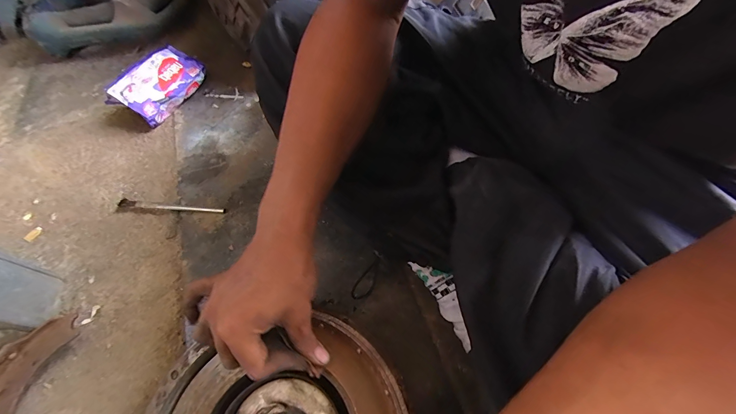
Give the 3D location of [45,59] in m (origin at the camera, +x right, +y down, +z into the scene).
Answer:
(-0.657, -0.300, 0.632)

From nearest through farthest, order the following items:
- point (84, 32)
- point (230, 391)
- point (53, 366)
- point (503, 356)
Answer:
point (503, 356)
point (230, 391)
point (53, 366)
point (84, 32)

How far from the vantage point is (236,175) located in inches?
20.53

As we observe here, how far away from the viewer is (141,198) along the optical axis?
0.494 m

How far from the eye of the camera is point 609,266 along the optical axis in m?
0.268

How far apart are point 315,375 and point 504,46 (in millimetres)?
420

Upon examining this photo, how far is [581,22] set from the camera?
0.188m

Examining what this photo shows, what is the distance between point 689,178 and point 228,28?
71.9 centimetres

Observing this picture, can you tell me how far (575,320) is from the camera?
0.236 meters

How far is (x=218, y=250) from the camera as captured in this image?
1.489 ft

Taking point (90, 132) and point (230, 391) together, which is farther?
point (90, 132)

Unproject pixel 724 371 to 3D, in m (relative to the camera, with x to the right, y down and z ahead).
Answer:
(0.181, 0.083, 0.157)

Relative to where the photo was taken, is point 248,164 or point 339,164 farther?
point 248,164

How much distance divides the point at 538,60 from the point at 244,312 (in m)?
0.303

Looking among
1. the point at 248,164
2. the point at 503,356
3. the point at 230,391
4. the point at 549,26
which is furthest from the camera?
the point at 248,164

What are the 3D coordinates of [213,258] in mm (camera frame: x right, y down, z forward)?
(-224, 74, 451)

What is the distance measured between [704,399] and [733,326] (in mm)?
41

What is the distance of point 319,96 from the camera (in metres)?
0.279

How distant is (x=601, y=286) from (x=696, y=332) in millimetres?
81

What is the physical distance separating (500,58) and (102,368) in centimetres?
61.6

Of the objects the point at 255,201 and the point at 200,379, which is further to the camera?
the point at 255,201

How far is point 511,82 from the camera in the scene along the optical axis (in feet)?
1.227

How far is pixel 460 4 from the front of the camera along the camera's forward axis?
47.3cm
